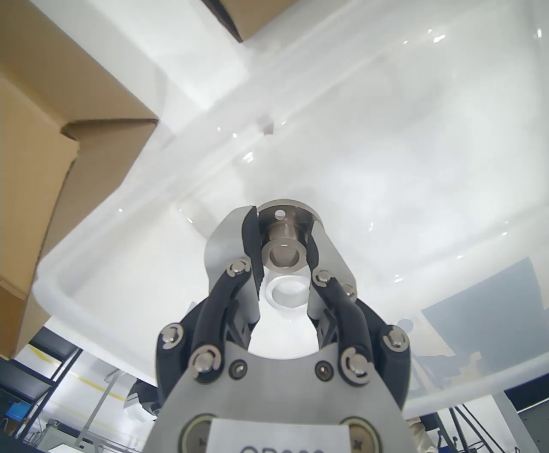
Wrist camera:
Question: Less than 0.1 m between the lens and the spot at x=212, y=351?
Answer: Yes

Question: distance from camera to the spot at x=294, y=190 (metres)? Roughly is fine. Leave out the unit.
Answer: 0.16

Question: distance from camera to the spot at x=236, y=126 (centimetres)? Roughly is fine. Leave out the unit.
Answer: 14

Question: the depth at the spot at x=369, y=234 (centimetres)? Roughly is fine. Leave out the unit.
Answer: 17

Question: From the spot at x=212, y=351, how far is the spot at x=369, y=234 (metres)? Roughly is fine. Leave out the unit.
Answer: 0.15

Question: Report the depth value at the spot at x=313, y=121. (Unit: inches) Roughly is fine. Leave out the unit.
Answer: 5

